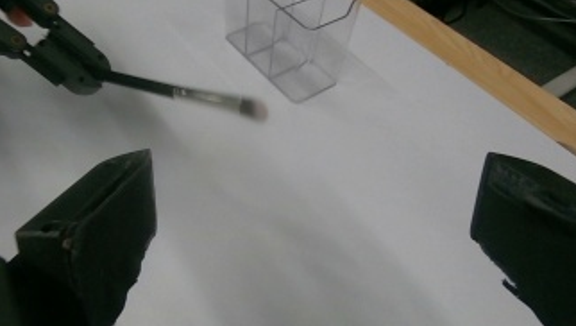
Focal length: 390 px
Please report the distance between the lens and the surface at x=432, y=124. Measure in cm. 38.7
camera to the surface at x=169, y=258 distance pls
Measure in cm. 27.5
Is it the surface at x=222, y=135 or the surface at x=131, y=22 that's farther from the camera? surface at x=131, y=22
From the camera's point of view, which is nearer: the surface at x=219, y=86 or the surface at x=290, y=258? surface at x=290, y=258
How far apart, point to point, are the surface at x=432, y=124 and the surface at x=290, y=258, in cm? 20.3
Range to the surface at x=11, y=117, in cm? 32.9
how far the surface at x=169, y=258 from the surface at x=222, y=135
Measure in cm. 12.0
